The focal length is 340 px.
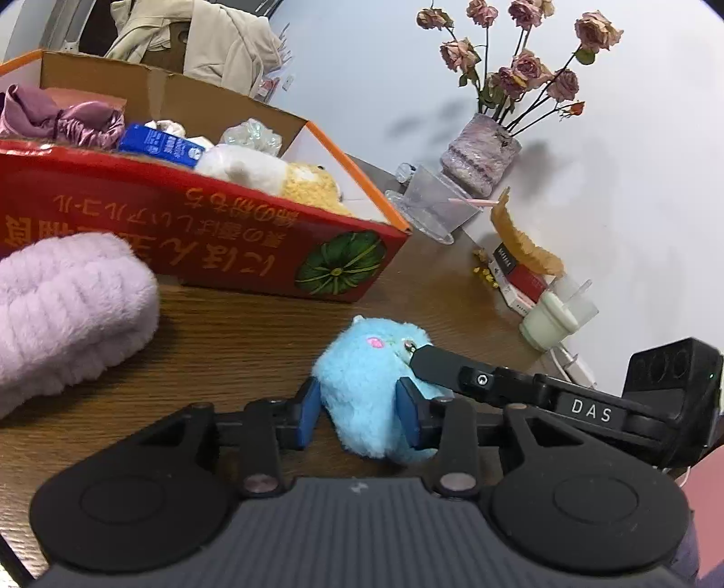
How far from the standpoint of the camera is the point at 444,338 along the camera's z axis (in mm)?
306

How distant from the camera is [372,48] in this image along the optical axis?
41.15 inches

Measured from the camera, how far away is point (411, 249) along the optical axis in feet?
1.40

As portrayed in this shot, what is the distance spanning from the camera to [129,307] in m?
0.10

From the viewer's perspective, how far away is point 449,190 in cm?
48.6

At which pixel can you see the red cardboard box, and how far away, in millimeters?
[190, 244], 150 millimeters

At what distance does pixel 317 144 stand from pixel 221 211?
0.22 m

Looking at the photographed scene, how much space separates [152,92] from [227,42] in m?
0.75

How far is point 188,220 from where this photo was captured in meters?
0.14

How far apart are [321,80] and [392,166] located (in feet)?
2.41

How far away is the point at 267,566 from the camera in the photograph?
37 millimetres

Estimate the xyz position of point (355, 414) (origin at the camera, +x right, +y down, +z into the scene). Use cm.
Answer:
(-0.2, 5.2, 14.9)

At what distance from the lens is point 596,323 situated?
0.53 meters

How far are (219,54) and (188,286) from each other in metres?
0.95

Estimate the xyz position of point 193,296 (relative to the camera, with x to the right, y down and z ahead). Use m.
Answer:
(-0.091, -0.003, 0.170)

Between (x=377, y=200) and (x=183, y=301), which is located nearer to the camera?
(x=183, y=301)

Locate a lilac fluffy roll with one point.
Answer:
(63, 311)

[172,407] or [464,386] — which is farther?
[464,386]

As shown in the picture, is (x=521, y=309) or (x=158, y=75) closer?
(x=158, y=75)

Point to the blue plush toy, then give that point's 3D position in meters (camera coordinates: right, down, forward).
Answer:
[371,375], at (0.005, 0.034, 0.156)
